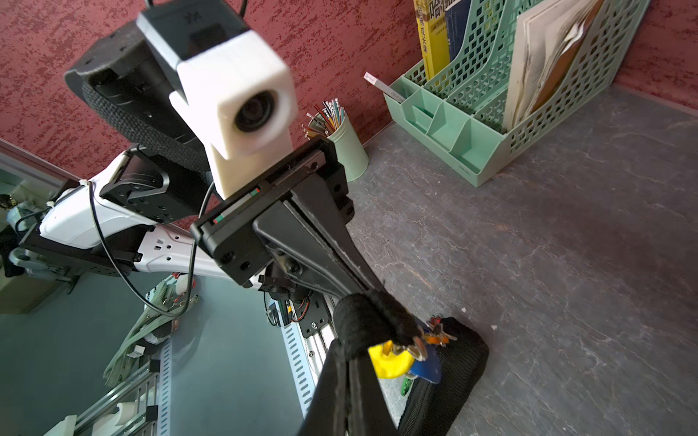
Operator: The surface at (295, 192) vs the surface at (469, 172), which is nearer the lens?
Robot: surface at (295, 192)
Operator: Taking 29 cm as the threshold, is the surface at (626, 185) beyond it from the camera?
Robot: yes
Operator: Using depth, how far is the surface at (517, 30) from the surface at (469, 172) (centimetres)?
Robot: 22.1
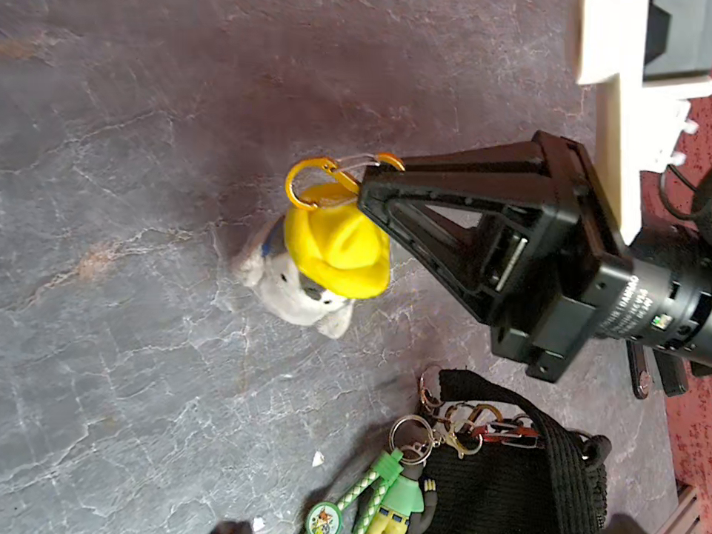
Operator: The surface at (460, 267) vs the surface at (653, 57), which is nearer the lens?
Robot: surface at (653, 57)
Operator: Taking 50 cm as the threshold, is the surface at (53, 265) beyond it from the camera?
Robot: no
Operator: Using depth, how far is the surface at (53, 265) from the surface at (460, 267) (centimetres)?
Robot: 19.1
